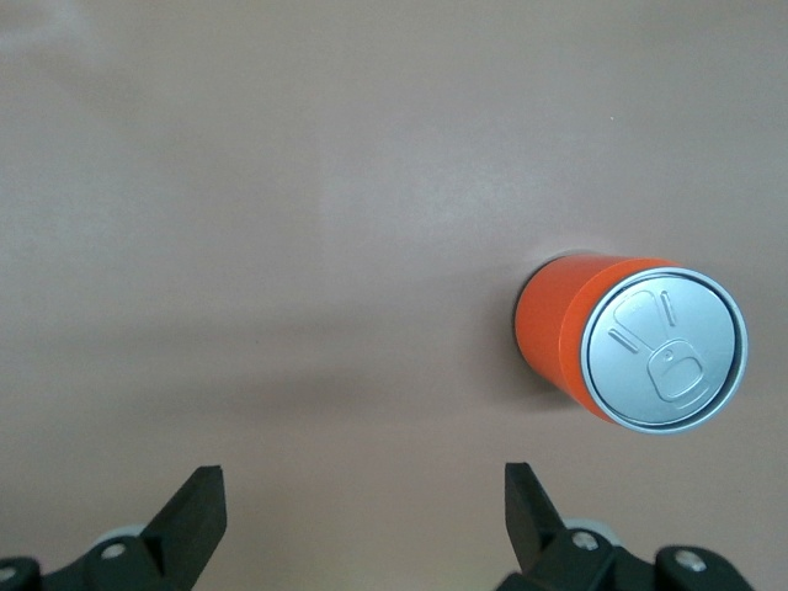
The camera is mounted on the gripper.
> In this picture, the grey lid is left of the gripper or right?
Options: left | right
right
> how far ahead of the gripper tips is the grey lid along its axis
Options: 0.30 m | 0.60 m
0.30 m
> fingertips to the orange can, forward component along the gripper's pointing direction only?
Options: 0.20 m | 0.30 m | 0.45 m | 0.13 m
0.30 m
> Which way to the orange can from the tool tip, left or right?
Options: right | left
right
